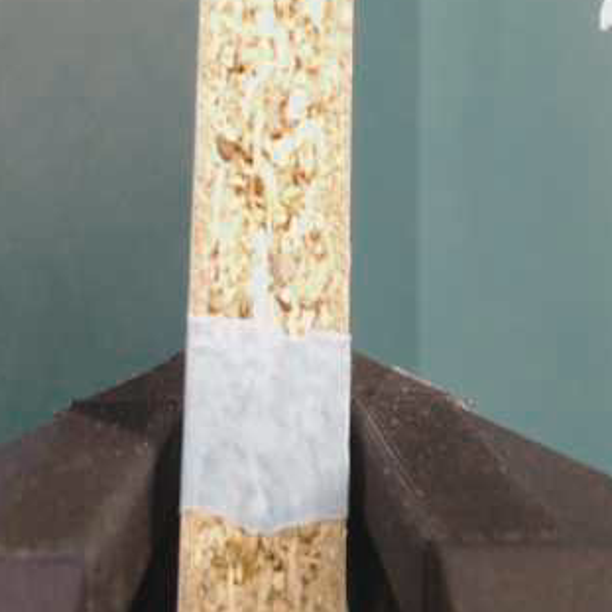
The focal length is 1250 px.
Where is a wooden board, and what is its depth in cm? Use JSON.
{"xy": [278, 113], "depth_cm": 12.4}
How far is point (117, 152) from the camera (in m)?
0.19
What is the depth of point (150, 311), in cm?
18.3
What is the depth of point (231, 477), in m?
0.12
